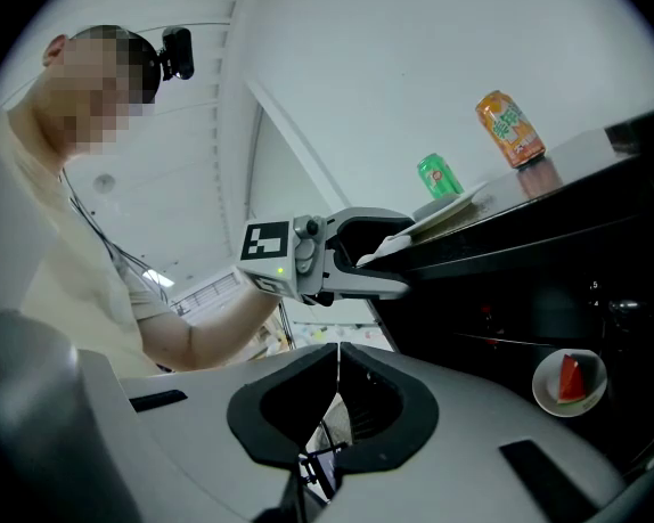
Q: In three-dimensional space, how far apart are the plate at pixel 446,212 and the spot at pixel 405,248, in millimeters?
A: 60 mm.
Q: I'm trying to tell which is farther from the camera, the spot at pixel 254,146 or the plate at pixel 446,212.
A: The spot at pixel 254,146.
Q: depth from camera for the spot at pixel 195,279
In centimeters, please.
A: 357.6 cm.
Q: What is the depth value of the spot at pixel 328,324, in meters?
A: 2.046 m.
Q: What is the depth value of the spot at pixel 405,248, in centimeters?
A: 15.2 cm.
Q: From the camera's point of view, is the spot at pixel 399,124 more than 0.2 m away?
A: Yes.
